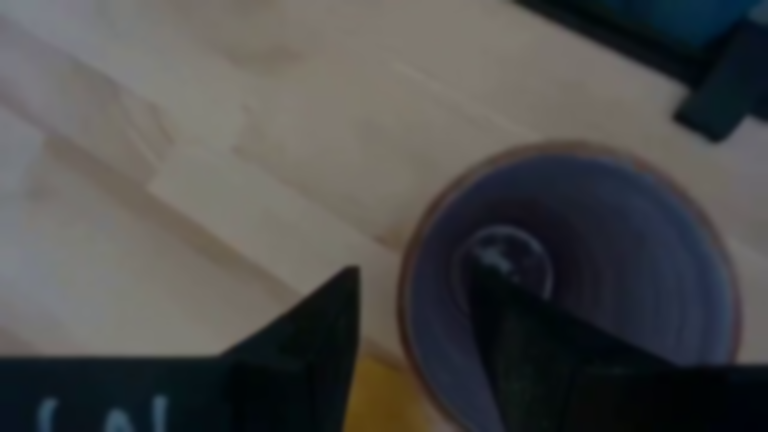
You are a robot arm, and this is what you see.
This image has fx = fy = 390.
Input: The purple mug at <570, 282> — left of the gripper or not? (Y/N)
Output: N.
